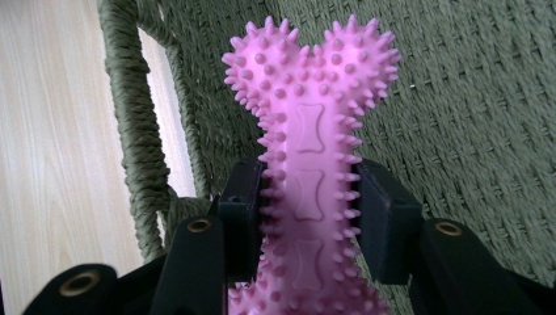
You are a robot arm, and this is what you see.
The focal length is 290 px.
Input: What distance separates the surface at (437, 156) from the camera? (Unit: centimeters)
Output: About 18.2 centimeters
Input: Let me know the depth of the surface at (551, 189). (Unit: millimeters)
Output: About 168 millimeters
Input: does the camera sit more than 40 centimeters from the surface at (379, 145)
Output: No
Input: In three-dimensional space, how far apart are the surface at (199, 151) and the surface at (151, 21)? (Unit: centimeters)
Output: About 6.4 centimeters
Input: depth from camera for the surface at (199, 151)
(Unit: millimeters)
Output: About 143 millimeters
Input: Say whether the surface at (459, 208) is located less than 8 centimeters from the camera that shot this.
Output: No
